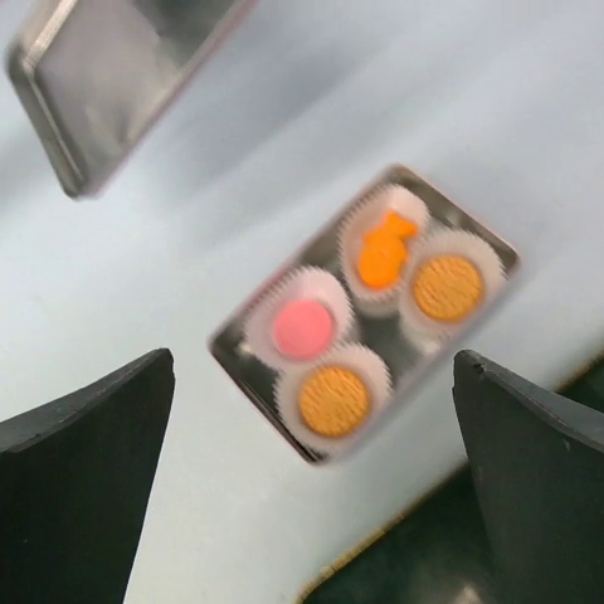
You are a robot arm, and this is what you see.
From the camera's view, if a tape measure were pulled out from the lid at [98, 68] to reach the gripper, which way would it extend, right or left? right
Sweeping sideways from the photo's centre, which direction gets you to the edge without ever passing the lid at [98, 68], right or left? right
